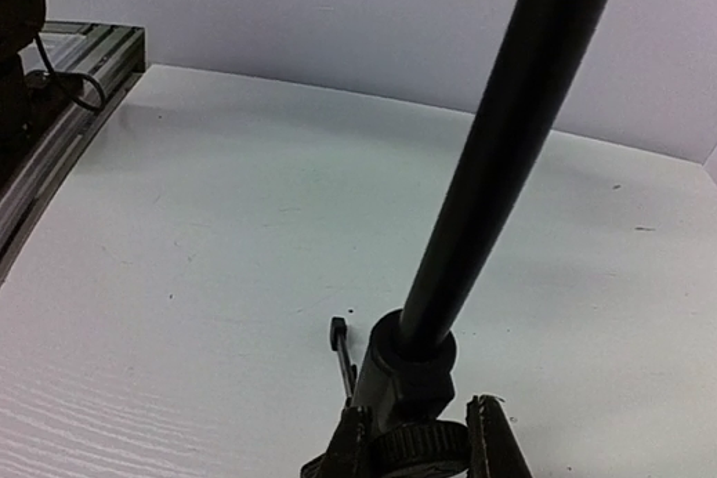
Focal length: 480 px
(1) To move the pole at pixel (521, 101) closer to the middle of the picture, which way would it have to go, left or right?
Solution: left
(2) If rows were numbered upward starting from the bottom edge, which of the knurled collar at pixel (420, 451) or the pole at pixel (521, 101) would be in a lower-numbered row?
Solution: the knurled collar
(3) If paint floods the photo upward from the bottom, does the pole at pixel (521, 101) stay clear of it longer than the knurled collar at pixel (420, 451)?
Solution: yes
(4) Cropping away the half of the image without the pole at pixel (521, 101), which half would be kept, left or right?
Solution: right
